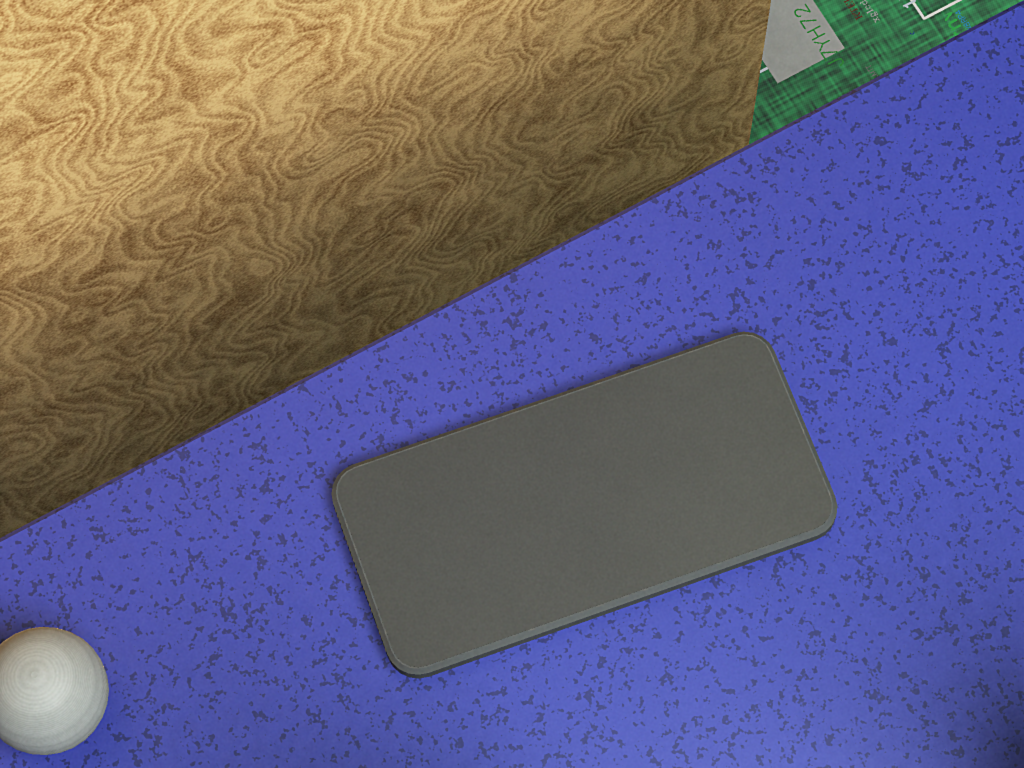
End to end, the phone spans about 15.3 centimetres.
In reality, the phone is 7.4 centimetres wide.
The distance from the camera to the ball is 94.2 centimetres.
